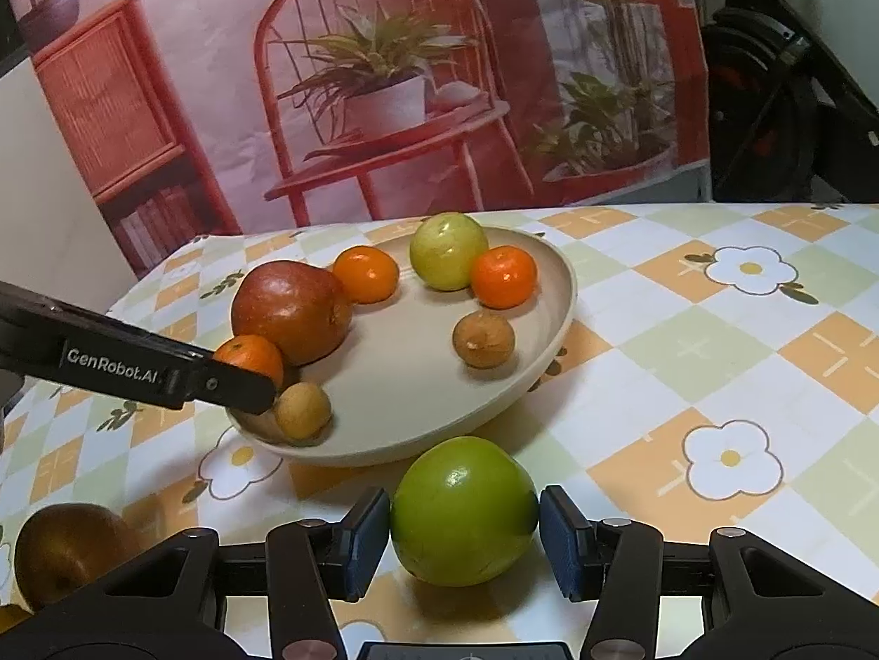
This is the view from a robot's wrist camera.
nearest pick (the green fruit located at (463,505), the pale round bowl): The green fruit
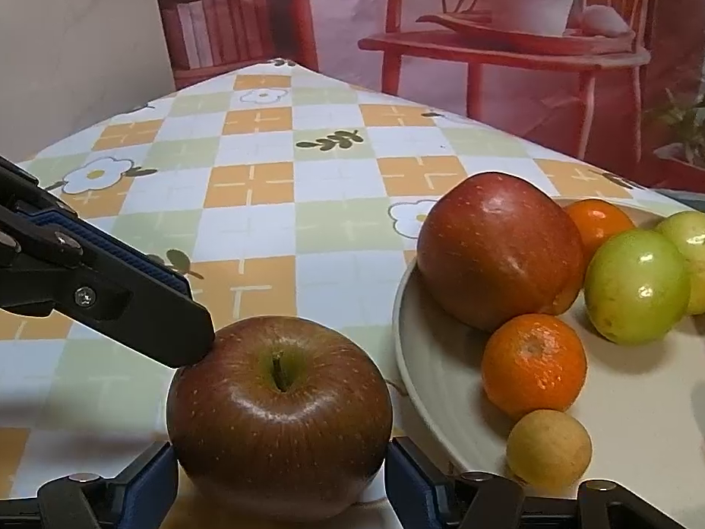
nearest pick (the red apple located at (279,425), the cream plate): The red apple
